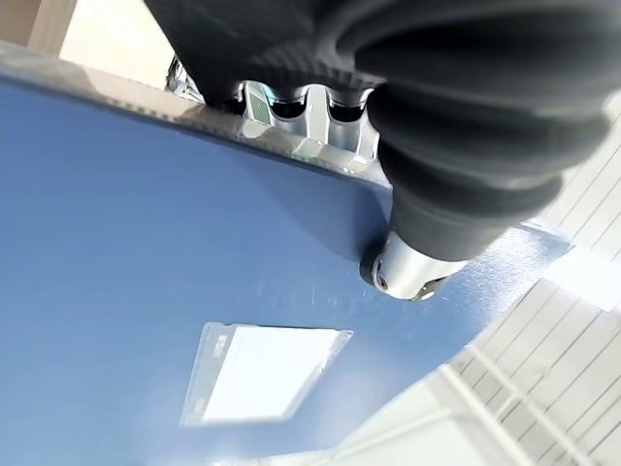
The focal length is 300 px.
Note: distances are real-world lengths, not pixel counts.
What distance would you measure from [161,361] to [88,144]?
95mm

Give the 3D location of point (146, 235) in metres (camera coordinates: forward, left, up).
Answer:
(0.092, 0.051, 0.004)

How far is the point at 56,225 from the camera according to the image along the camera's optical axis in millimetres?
86

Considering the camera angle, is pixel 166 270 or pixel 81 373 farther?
pixel 81 373

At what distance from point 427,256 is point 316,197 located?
3.8 cm

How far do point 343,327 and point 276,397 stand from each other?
0.068 metres

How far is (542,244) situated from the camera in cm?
13.4

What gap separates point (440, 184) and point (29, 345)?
5.71 inches

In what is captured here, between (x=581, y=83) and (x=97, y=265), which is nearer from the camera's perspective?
(x=581, y=83)

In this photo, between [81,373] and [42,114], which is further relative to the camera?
[81,373]

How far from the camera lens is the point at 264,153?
84 millimetres

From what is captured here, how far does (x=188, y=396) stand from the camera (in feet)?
0.510

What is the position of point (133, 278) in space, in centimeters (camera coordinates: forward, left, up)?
(10.1, 6.0, -0.9)

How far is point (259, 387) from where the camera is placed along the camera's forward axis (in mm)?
162

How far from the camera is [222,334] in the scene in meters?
0.127

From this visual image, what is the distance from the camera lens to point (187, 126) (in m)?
0.077

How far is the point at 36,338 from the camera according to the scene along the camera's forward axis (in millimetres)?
108
